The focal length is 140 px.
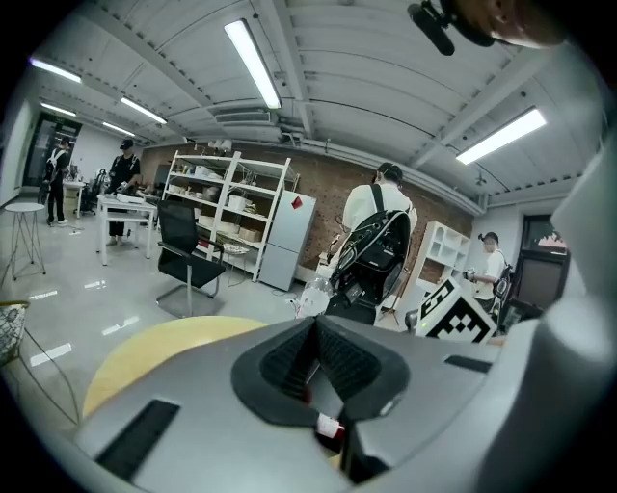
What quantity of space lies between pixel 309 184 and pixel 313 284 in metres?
2.639

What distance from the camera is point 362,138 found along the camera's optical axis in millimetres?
2146

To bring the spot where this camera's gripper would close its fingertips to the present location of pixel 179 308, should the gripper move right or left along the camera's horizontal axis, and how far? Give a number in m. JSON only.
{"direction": "left", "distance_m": 1.288}

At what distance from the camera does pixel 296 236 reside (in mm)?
2101

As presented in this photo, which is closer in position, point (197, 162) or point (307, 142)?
point (307, 142)

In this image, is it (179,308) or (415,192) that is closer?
(179,308)

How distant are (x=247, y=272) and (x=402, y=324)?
287.2 cm

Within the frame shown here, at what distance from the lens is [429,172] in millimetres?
2211

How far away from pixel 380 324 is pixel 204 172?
4.168 metres

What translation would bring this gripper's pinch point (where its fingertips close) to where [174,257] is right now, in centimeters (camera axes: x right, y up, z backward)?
(-129.7, -6.6, -98.1)

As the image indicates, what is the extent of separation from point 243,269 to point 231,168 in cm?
170.6

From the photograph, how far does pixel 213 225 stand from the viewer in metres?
2.202

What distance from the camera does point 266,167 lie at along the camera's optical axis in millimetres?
2136

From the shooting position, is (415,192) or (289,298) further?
(415,192)

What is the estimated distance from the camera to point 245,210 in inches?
87.01

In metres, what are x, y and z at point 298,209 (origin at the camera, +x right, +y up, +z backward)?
(-0.174, 0.517, -2.064)

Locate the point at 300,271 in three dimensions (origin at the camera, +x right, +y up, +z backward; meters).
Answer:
(-0.190, -0.491, -2.713)

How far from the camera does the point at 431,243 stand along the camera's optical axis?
211.7 centimetres

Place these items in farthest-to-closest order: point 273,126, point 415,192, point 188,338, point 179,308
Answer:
point 415,192 → point 273,126 → point 179,308 → point 188,338

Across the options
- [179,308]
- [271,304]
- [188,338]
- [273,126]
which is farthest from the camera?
[273,126]

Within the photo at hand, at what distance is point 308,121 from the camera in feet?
6.278

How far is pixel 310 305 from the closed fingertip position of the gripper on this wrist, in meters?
0.194

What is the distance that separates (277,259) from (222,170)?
2553mm

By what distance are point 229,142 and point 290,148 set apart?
118.6cm

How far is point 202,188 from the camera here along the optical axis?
2.864m

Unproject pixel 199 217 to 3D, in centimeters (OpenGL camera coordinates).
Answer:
(-210.3, 53.0, -234.0)

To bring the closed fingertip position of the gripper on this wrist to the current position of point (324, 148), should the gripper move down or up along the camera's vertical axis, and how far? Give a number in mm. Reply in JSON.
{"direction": "up", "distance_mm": 1740}
